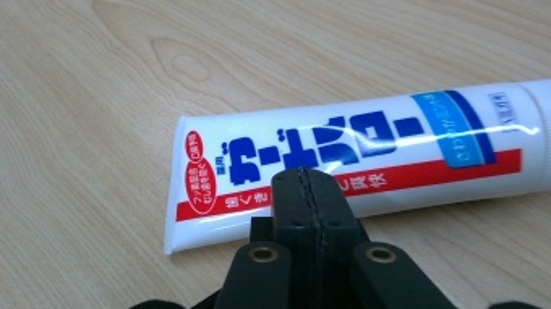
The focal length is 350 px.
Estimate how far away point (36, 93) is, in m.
0.185
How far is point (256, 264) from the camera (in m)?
0.067
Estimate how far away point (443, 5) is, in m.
0.179
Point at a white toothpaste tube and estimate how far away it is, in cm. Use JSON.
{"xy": [498, 139], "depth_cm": 10.7}
